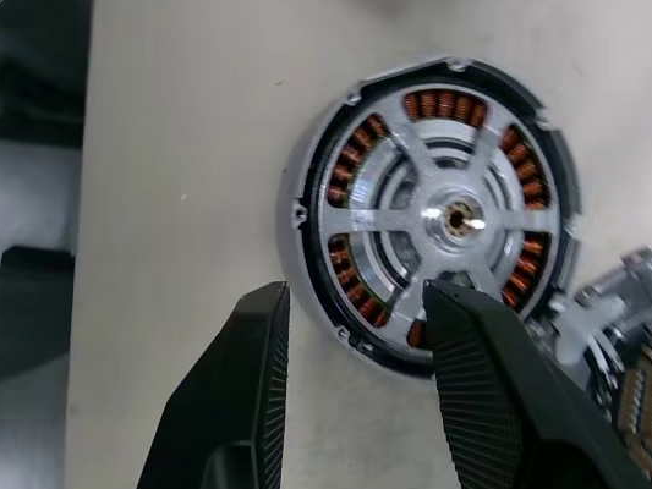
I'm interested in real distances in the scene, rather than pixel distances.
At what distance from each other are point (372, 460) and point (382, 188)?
9.0cm

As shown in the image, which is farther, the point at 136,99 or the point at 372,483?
the point at 372,483

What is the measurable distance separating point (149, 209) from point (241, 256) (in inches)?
1.16

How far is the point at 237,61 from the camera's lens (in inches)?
5.61

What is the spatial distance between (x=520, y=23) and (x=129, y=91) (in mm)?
139

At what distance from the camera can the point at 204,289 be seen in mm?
141

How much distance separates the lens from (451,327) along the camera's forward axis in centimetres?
8.6

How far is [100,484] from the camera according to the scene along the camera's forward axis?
13.6cm

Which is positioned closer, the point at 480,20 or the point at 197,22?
the point at 197,22

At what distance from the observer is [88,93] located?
0.130m

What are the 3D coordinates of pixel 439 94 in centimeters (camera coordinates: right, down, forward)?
(3.5, -4.6, 15.0)

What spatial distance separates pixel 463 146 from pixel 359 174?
0.111ft

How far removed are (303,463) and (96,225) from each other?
0.097 metres

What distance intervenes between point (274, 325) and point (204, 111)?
85 millimetres

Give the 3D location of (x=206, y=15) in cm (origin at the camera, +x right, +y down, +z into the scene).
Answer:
(-3.5, -6.7, 14.0)

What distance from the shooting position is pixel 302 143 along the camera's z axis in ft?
0.486

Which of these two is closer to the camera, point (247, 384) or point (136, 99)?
point (247, 384)

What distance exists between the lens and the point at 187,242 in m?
0.139

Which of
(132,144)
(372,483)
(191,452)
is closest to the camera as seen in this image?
(191,452)

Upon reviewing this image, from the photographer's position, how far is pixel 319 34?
0.150 m

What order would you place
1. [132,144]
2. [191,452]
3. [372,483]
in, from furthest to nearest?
[372,483] > [132,144] > [191,452]

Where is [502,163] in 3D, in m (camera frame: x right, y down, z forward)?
(0.053, -0.025, 0.149)

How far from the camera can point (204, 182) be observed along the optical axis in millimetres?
140
